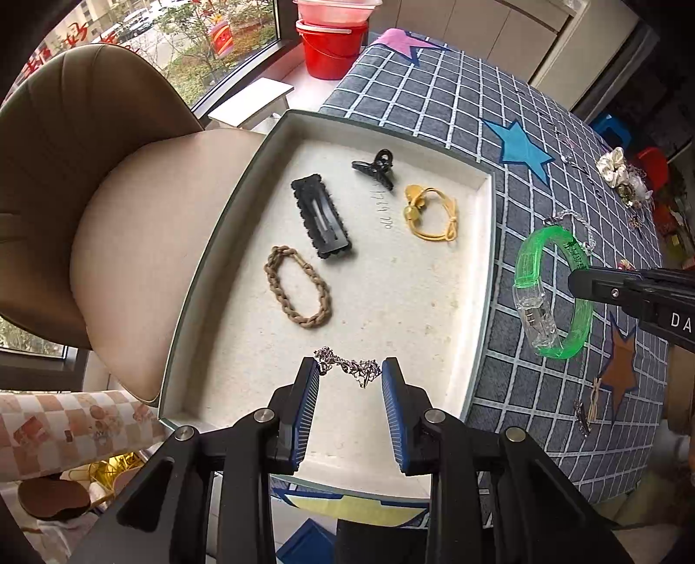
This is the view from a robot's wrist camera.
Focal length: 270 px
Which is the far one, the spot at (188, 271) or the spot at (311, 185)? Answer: the spot at (188, 271)
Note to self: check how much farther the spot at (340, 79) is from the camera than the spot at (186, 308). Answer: 865 millimeters
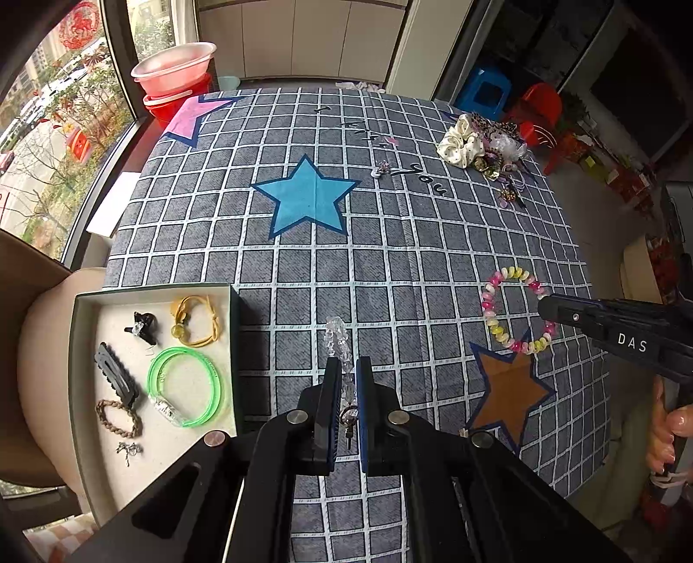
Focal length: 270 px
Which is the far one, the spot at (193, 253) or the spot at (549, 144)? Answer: the spot at (549, 144)
